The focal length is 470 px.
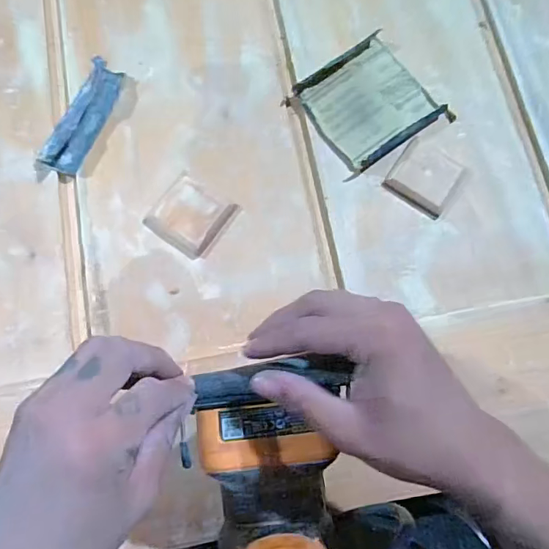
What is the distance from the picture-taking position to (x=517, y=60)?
0.471 metres

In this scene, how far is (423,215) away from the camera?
0.419m

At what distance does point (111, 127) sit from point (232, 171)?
12.2 cm

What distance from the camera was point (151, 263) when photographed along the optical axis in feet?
1.325

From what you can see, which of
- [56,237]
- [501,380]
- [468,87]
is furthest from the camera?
[468,87]

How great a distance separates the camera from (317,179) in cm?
43.5

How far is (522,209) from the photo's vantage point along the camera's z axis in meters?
0.432

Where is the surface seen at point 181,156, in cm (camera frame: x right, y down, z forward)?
(-8.6, -10.8, 42.9)

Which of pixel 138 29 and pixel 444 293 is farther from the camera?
pixel 138 29

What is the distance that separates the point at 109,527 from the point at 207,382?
8.5cm

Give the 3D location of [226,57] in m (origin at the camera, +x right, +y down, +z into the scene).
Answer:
(-0.047, -0.213, 0.459)

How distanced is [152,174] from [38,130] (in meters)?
0.123

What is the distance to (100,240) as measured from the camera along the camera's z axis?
0.410 metres

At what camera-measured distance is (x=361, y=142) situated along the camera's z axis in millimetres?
433

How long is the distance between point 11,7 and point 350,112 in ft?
1.159

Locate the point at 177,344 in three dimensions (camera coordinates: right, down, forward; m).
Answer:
(-0.081, 0.059, 0.390)

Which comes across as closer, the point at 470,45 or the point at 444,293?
the point at 444,293

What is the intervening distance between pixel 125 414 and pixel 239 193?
256 mm

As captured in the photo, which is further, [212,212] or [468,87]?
[468,87]

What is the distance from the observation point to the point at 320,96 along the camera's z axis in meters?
0.450

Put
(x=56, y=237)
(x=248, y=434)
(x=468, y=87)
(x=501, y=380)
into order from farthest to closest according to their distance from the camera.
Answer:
(x=468, y=87), (x=56, y=237), (x=501, y=380), (x=248, y=434)

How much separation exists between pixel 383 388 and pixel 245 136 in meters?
0.294

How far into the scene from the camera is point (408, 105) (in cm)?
45.0
